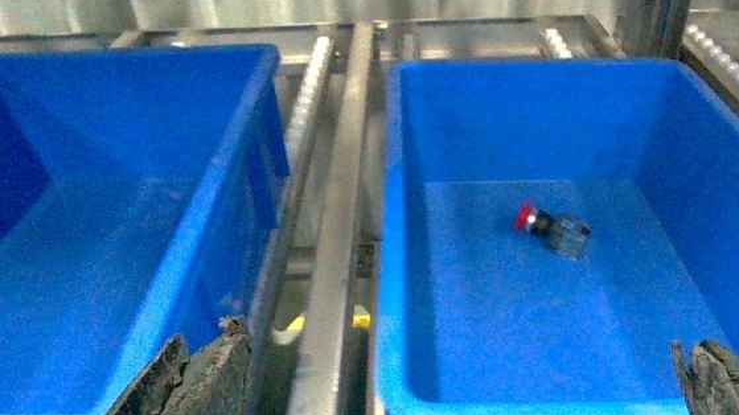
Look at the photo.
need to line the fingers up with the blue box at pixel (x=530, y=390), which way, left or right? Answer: Right
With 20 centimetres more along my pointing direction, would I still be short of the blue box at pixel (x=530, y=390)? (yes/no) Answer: Yes
